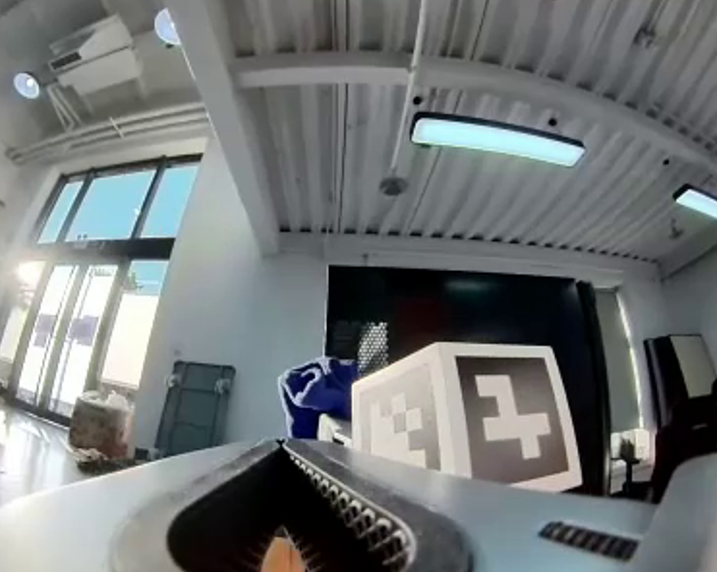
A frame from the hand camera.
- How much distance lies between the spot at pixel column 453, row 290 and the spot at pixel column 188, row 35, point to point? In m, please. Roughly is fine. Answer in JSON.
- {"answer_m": 1.7}
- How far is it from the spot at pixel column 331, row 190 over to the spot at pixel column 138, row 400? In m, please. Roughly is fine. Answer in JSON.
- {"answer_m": 2.9}
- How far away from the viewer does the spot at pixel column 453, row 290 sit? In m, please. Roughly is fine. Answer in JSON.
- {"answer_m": 0.4}
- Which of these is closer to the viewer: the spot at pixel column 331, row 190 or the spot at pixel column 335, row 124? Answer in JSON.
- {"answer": "spot at pixel column 335, row 124"}
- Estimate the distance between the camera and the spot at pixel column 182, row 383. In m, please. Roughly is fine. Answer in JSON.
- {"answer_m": 2.5}
